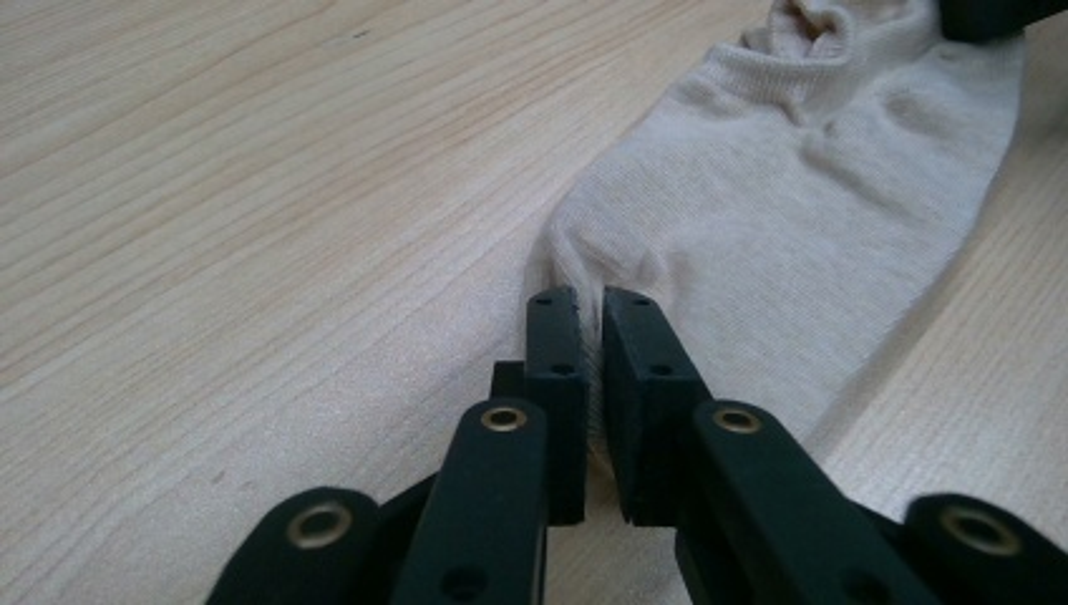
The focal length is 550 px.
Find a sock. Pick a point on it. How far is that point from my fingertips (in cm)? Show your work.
Where the fingertips would meet: pixel (580, 339), depth ≈ 11.4 cm
Sock: pixel (777, 207), depth ≈ 15.1 cm
Ahead = object depth - fingertip depth = 15.1 - 11.4 = 3.7 cm
Right of the fingertips ≈ 5.8 cm
Down from the fingertips ≈ -3.4 cm
Straight-line distance = √(ahead² + right² + down²) = √(3.7² + 5.8² + (-3.4)²) = 7.7 cm
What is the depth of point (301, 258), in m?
0.145
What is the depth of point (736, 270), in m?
0.133
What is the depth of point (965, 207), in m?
0.150
